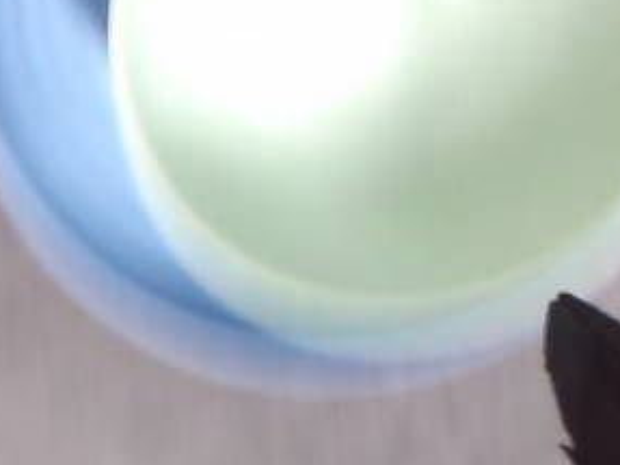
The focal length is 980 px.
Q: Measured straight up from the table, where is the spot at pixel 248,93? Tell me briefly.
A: It's 1.6 centimetres up.
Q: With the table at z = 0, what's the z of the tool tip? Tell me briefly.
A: The tips are 13.2 centimetres up.
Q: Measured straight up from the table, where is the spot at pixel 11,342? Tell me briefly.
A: Its height is 0.0 centimetres.
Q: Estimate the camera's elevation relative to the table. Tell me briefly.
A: The camera is at 24.2 centimetres.
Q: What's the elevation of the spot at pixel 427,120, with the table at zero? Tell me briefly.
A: It's 1.9 centimetres up.
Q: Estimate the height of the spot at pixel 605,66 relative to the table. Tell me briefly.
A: It's 4.1 centimetres up.
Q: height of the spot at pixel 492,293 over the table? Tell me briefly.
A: Its height is 5.8 centimetres.
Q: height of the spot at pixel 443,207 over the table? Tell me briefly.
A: Its height is 3.7 centimetres.
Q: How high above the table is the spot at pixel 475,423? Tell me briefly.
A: It's 0.0 centimetres up.
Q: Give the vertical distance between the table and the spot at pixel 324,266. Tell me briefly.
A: It's 5.0 centimetres up.
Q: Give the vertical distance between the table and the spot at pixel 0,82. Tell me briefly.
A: It's 1.6 centimetres up.
